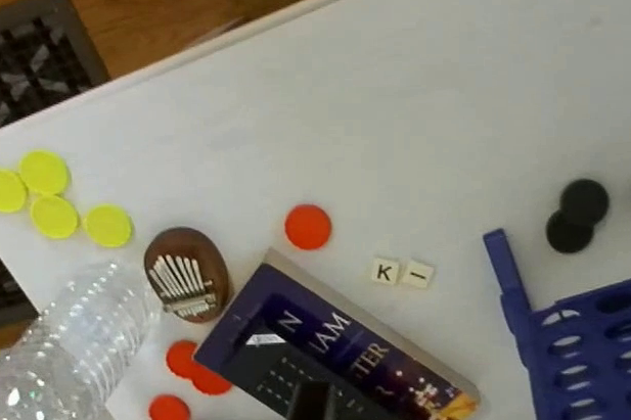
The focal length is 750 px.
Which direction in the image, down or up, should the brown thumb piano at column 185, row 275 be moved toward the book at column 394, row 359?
down
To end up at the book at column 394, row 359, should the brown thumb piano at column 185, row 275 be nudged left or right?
right
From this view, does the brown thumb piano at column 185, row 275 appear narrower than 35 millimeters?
No.
